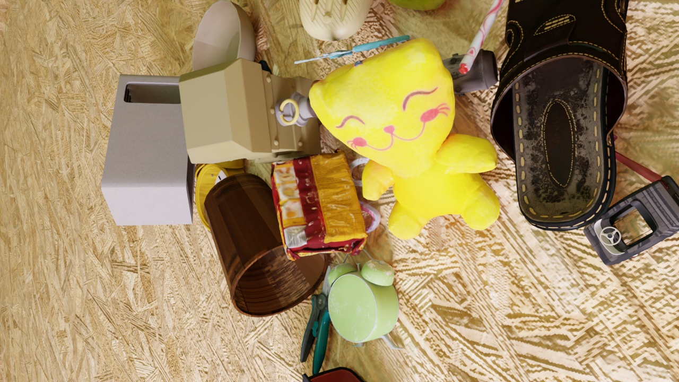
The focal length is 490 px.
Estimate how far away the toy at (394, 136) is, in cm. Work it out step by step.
Opposite edges: (377, 53), (478, 230)
Real size across the line of sight ≈ 18.9 cm
Size in pixels = √((478 - 377)² + (230 - 53)²) = 204 px
Distance = focal length · real size / size in pixels = 490 · 18.9 / 204 = 45.4 cm
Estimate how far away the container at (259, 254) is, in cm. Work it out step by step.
Opposite edges: (208, 193), (300, 303)
Real size across the line of sight ≈ 19.7 cm
Size in pixels = √((300 - 208)² + (303 - 193)²) = 143 px
Distance = focal length · real size / size in pixels = 490 · 19.7 / 143 = 67.5 cm
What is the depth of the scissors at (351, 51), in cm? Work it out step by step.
Opposite edges: (295, 64), (410, 36)
Real size across the line of sight ≈ 13.9 cm
Size in pixels = √((410 - 295)² + (64 - 36)²) = 118 px
Distance = focal length · real size / size in pixels = 490 · 13.9 / 118 = 57.7 cm
